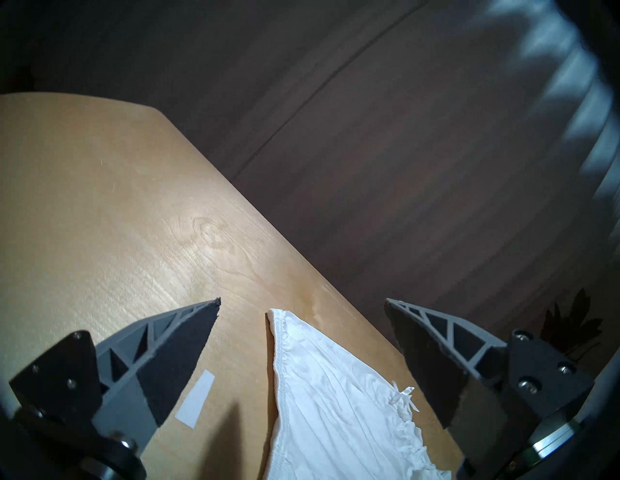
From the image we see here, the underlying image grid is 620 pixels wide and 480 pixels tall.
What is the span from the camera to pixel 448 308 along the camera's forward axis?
107.9 cm

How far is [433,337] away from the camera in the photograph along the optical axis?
74mm

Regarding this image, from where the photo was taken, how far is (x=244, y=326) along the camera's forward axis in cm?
23.1

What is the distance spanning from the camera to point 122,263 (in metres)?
0.17

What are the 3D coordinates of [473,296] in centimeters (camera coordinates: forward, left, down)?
(105.4, -80.5, 28.0)

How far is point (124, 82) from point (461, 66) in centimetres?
138.5

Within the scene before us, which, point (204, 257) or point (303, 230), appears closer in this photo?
point (204, 257)

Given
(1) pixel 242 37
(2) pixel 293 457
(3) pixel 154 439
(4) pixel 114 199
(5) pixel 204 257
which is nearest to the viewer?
(3) pixel 154 439

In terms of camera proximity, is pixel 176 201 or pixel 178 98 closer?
pixel 176 201

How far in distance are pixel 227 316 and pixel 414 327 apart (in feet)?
0.61

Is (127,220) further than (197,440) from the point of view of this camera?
Yes

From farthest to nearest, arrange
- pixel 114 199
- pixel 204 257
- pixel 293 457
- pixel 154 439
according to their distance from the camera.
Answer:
pixel 204 257 > pixel 114 199 > pixel 293 457 > pixel 154 439

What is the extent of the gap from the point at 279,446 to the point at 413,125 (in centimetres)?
100.7

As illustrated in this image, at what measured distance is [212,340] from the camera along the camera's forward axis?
192mm

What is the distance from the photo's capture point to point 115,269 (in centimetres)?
16.2

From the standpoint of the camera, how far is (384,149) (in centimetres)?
88.8

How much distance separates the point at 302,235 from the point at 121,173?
2.696 feet

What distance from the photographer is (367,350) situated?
418 millimetres

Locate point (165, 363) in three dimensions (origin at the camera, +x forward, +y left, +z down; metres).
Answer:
(0.070, 0.047, 0.041)

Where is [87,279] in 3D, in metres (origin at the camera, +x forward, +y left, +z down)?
(0.139, 0.152, 0.028)

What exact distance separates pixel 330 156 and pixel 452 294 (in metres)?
0.85

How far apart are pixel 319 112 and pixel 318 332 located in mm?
811

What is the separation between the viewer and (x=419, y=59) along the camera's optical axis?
77.1cm
